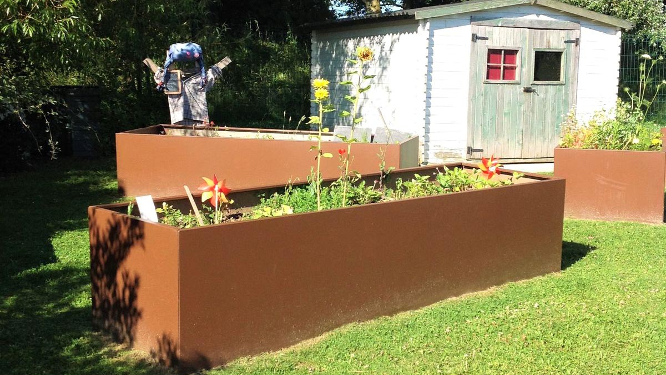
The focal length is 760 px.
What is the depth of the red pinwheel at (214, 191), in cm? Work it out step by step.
Edges: (214, 174), (214, 208)
Physical size ≈ 21.2 cm
Apparent size = 208 − 174 = 34 px
Depth = focal length × physical size / apparent size = 760 × 21.2 / 34 = 473.9 cm
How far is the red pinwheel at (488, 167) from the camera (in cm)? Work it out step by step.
Edges: (482, 157), (493, 175)
Physical size ≈ 17.8 cm
Apparent size = √((493 − 482)² + (175 − 157)²) = 21 px
Depth = focal length × physical size / apparent size = 760 × 17.8 / 21 = 644.2 cm
